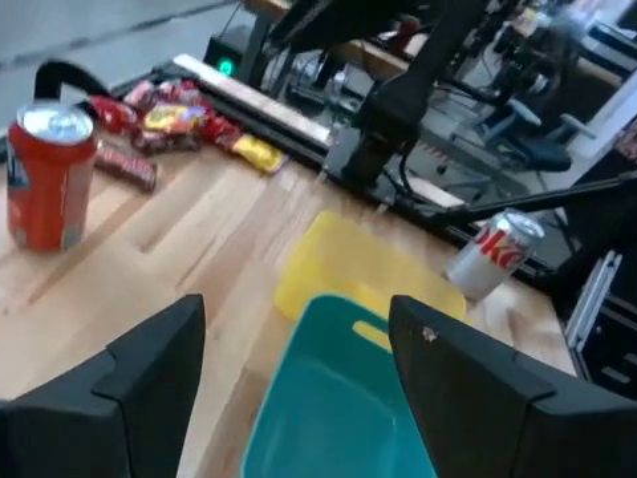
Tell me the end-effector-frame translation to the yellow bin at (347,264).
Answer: 90 mm right / 147 mm down / 382 mm forward
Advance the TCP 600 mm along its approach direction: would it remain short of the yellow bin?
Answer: no
